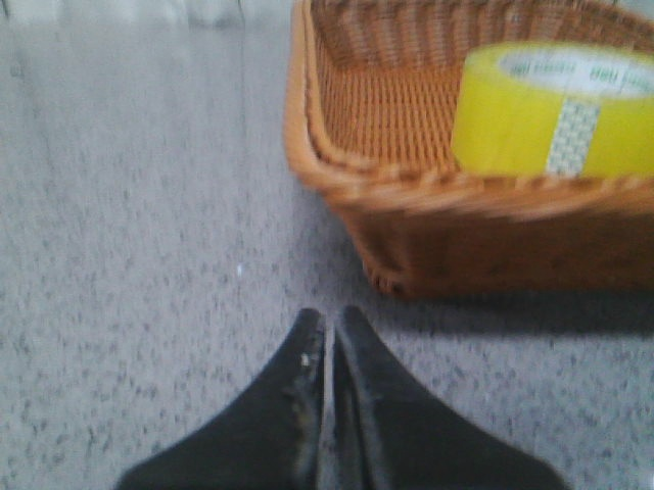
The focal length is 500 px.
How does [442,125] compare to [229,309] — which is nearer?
[229,309]

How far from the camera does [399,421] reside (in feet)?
0.22

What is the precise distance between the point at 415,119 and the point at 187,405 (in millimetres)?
232

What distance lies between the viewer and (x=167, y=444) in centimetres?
14.6

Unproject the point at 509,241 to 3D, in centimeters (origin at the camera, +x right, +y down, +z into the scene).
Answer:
(5.9, 0.5, 16.5)

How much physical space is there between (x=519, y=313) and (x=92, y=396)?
15.2 cm

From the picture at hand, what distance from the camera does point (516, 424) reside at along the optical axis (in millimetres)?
154

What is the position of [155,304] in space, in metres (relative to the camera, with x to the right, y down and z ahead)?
(-0.066, 0.031, 0.194)

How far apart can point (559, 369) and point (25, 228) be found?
232mm

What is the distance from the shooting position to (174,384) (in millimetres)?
163

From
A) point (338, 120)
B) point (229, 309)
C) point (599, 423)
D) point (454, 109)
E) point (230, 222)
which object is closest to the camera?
point (599, 423)

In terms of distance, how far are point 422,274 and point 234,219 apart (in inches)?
4.07

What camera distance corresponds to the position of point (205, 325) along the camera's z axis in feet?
0.61

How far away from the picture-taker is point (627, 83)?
26.1 cm

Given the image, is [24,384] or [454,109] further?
[454,109]

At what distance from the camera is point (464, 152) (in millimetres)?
253

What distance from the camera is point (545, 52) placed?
27.6 centimetres

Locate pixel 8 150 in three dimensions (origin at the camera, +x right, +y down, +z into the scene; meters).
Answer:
(-0.189, -0.044, 0.302)

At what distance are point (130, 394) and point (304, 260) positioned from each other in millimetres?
86

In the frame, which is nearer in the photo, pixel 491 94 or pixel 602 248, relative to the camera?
pixel 602 248

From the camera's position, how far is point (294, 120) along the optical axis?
6.97 inches

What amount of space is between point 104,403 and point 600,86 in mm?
276

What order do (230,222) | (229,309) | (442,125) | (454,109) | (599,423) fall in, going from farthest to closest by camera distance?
(454,109) > (442,125) > (230,222) > (229,309) > (599,423)
